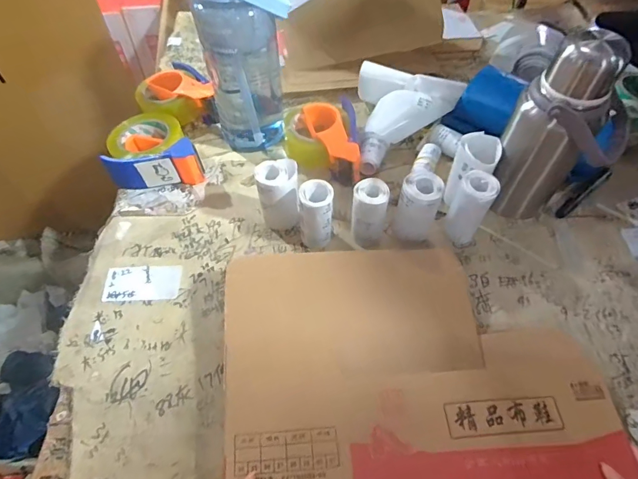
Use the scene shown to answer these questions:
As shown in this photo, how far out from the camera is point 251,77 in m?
0.599

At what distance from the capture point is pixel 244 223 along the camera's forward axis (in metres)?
0.589

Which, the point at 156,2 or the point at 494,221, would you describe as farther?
the point at 156,2

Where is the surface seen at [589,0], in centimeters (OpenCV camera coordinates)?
(63.5, -56.3, 96.2)

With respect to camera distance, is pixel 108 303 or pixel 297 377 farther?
pixel 108 303

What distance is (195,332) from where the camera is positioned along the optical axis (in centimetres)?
49.7

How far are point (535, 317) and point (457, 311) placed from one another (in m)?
0.112

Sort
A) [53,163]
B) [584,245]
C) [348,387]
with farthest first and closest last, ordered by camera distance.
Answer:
1. [53,163]
2. [584,245]
3. [348,387]

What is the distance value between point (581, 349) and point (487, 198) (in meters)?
0.216

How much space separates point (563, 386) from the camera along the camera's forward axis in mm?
453

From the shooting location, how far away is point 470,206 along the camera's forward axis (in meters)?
0.506

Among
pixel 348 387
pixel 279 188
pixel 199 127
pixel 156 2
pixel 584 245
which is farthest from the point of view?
pixel 156 2

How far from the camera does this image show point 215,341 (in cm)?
48.9

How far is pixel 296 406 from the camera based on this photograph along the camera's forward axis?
409 mm

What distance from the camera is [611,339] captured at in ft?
1.667

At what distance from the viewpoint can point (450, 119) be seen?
67.0 cm

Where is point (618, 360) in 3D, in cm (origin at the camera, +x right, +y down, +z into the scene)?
(36.2, 14.7, 49.6)

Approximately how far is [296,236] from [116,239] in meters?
0.265

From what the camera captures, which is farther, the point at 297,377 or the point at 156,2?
the point at 156,2

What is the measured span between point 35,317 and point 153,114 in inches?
21.76

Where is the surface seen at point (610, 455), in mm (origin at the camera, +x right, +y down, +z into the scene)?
(298, 222, 420)

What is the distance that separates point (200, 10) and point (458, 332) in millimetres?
512

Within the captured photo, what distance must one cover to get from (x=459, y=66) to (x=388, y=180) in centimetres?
36.0
